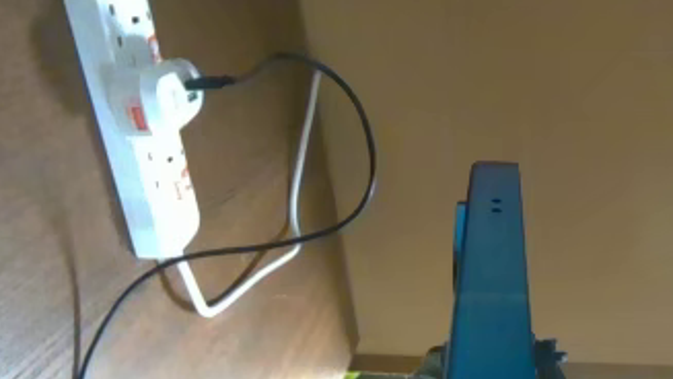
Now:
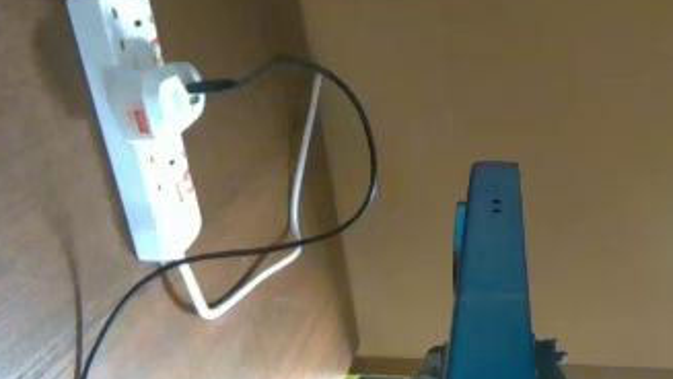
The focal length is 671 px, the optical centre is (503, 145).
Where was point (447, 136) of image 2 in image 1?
[447, 134]
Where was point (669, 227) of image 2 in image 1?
[669, 224]
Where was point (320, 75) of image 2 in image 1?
[319, 72]
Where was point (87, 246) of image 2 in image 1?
[85, 243]
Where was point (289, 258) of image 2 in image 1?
[288, 255]
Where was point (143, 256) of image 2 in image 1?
[141, 254]
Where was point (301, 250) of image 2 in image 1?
[300, 247]
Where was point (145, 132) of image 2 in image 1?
[142, 129]
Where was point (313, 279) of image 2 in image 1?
[313, 276]
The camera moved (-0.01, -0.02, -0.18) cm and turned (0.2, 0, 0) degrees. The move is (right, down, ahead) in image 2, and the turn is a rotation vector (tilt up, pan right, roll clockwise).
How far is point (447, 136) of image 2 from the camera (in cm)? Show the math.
In image 1: (447, 134)
Lens distortion: small
Corrected for the turn = (447, 134) rotated by (-0.2, 0, 0) degrees = (447, 136)
Parallax in x = 447 − 447 = 0 px, too small to triangulate
Depth by eye ≈ 88.6 cm
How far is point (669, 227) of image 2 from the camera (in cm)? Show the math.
In image 1: (669, 224)
Lens distortion: small
Corrected for the turn = (669, 224) rotated by (-0.2, 0, 0) degrees = (669, 226)
Parallax in y = 226 − 227 = -1 px, too small to triangulate
Depth by eye ≈ 88.3 cm
